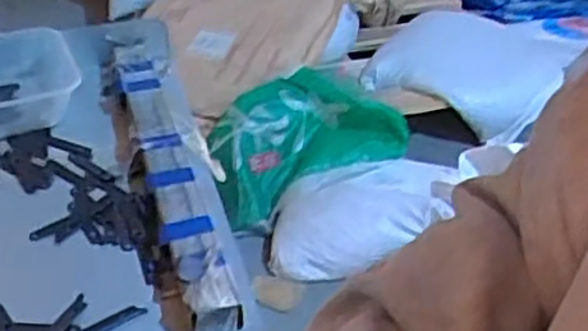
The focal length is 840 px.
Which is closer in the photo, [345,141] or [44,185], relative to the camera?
[44,185]

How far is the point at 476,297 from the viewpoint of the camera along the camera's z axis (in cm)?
37.6

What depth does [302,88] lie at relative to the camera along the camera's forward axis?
6.399 ft

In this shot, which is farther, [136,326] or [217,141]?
[217,141]

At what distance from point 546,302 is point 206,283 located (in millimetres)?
190

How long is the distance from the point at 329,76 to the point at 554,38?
818mm

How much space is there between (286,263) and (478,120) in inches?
26.84

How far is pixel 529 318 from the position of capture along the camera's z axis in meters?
0.372

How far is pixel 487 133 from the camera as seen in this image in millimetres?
2092

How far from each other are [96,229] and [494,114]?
168.0cm

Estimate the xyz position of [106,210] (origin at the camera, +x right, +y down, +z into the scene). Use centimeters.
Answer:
(-12.4, 3.0, 56.0)

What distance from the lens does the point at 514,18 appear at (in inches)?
102.19

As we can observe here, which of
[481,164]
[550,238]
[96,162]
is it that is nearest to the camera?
[550,238]

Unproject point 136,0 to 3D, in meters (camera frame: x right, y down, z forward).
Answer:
(-0.463, -0.484, 2.473)

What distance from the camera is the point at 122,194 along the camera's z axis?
1.883ft

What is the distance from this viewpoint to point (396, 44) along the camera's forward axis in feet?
7.169

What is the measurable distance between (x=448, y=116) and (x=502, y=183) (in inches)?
65.57

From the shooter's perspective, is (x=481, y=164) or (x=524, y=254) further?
(x=481, y=164)

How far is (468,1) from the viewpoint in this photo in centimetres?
254.3

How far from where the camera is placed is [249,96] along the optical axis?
192.2cm

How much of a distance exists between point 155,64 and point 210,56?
1380 millimetres

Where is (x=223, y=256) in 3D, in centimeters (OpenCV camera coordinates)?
(-4.2, 5.3, 49.4)

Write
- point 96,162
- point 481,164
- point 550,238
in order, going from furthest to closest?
point 481,164, point 96,162, point 550,238
